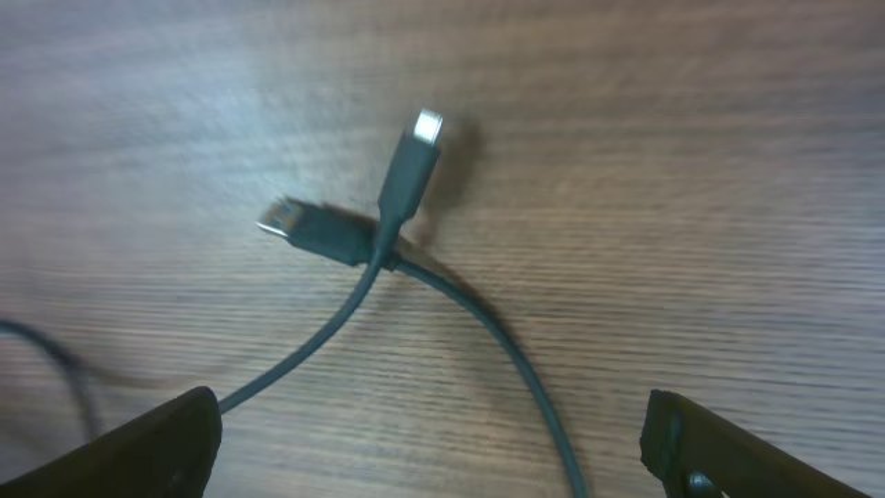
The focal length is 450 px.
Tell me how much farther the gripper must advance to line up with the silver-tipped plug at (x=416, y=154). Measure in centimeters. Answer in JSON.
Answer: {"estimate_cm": 5.6}
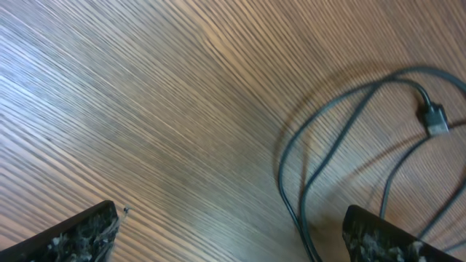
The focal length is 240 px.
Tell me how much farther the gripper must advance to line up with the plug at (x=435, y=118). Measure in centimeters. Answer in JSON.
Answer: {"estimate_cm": 9.8}
